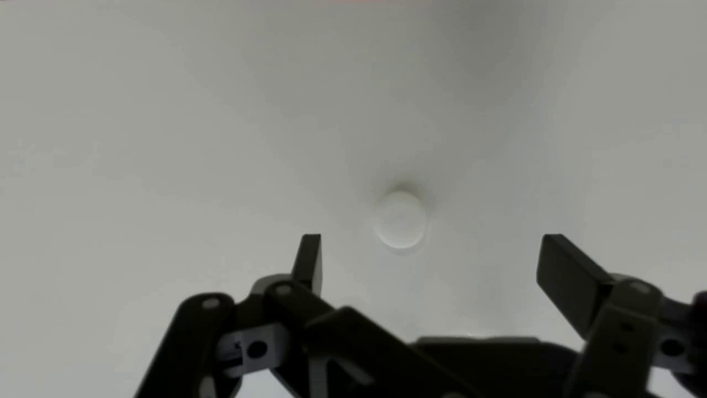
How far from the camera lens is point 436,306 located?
22.4cm

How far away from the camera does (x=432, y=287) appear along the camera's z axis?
0.221m

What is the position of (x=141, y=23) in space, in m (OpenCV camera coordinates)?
(-0.106, -0.088, 0.201)

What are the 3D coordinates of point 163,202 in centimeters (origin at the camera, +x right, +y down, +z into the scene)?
(-10.7, 0.1, 22.5)

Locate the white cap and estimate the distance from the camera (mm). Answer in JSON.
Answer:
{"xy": [401, 220], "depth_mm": 213}

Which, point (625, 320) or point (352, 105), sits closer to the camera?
point (625, 320)

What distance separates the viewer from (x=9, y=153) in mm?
228

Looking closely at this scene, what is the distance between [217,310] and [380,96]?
0.132m

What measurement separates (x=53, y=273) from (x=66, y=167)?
6.9 cm

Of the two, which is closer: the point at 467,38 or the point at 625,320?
the point at 625,320

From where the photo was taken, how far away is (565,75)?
18.7 cm

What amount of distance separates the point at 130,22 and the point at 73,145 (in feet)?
0.247

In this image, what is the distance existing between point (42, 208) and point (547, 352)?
0.268 metres

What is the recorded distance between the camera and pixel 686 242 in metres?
0.201

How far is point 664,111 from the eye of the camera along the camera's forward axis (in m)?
0.186

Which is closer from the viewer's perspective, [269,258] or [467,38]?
[467,38]

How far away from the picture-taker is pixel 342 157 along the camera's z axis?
0.208 meters

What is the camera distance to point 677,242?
7.95 inches
